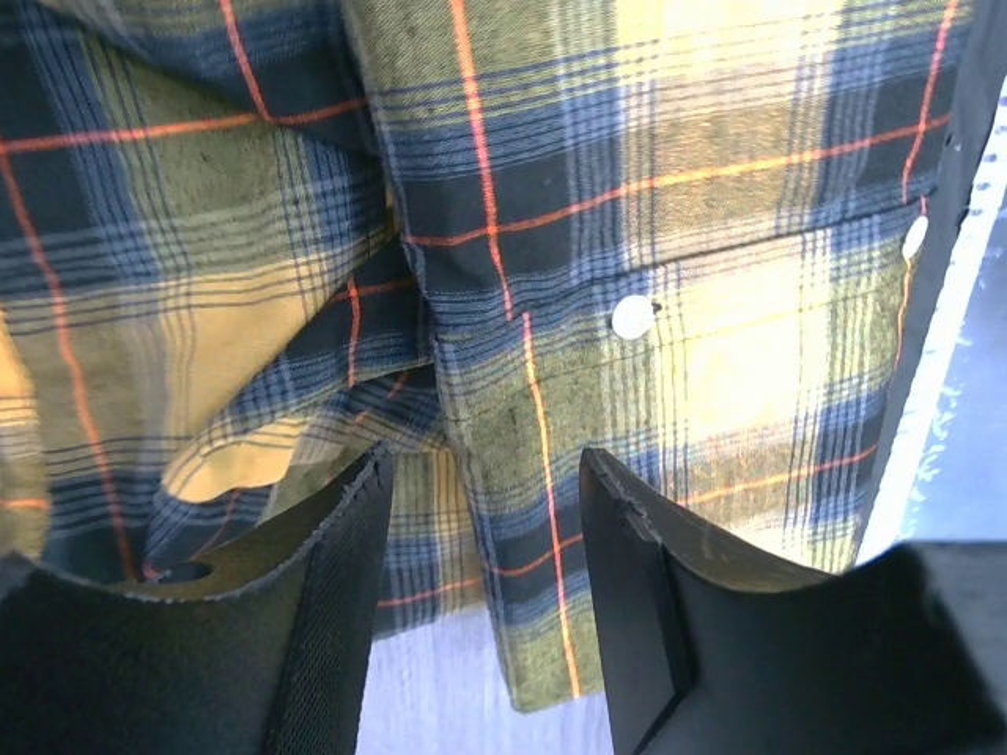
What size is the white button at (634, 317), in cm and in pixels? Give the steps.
Real size ≈ 1.3 cm
Edge pixels: (612, 317), (655, 317)
Size in pixels = 655 - 612 = 43 px
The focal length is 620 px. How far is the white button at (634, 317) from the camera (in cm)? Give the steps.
Depth = focal length × real size / size in pixels = 620 × 1.3 / 43 = 18.7 cm
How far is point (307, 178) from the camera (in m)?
0.16
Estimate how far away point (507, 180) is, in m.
0.15
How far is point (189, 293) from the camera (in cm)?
16.8
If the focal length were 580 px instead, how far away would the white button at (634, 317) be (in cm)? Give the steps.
Depth = focal length × real size / size in pixels = 580 × 1.3 / 43 = 17.5 cm
